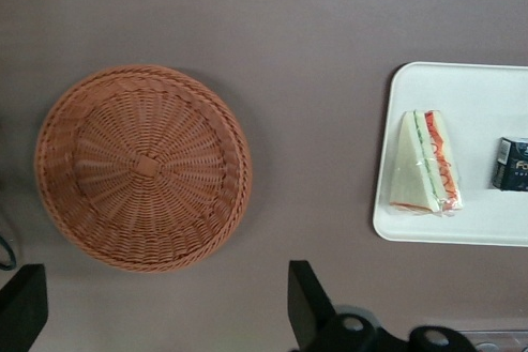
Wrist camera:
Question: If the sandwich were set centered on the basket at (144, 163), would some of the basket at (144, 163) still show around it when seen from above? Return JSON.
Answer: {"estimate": "yes"}

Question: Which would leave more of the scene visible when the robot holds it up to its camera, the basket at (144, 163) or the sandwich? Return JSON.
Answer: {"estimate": "the sandwich"}

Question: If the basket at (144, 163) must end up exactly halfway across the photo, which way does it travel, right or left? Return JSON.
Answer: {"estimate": "right"}

